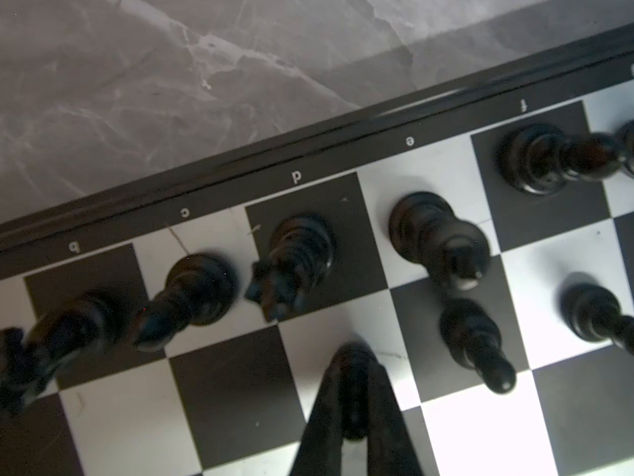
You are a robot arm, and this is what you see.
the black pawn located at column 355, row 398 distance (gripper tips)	0.3 in.
